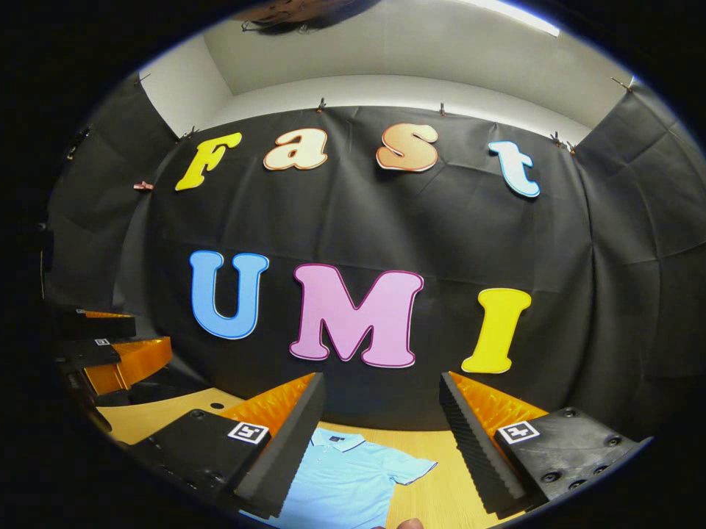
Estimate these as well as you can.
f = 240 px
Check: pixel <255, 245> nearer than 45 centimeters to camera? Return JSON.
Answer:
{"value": false}
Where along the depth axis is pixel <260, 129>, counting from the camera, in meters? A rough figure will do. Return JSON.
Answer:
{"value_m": 0.73}
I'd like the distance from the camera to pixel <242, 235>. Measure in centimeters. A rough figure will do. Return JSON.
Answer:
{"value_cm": 68}
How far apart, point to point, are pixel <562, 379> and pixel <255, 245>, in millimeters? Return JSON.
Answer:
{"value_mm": 1165}
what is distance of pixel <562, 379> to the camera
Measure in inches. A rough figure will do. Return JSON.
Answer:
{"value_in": 19}
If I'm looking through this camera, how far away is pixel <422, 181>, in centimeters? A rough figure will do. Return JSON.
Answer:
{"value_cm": 66}
